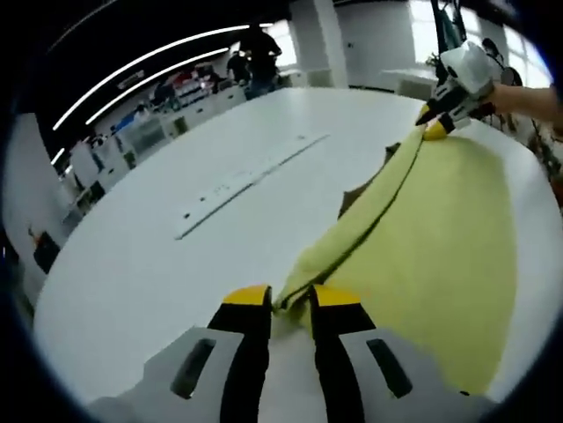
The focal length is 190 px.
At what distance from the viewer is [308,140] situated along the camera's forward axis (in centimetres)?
30.7

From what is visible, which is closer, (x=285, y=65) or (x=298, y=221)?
(x=298, y=221)

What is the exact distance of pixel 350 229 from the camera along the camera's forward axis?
0.149 metres

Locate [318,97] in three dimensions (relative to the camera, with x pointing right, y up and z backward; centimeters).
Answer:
(10.0, 37.3, -55.6)

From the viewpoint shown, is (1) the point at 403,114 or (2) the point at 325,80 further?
(2) the point at 325,80

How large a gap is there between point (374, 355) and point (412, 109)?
1.765 feet

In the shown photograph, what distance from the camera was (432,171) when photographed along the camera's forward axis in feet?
0.609

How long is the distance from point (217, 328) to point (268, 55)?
2.346m

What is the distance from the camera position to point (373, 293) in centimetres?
11.1

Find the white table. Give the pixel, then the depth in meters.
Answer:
(159,264), 0.174 meters

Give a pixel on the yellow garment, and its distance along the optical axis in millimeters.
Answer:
(440, 229), 131 millimeters

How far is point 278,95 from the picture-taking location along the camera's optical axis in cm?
72.4

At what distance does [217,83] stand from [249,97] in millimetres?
2055

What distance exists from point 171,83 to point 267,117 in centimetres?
592.6

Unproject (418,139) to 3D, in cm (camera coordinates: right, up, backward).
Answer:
(20.7, 10.8, -23.4)

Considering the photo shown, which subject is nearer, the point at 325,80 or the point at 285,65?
the point at 325,80

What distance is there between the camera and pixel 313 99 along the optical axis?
1.787 feet

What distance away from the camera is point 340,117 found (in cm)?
36.9

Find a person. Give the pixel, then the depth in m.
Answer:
[258, 53], 1.531 m

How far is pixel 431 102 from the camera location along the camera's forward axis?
0.219m
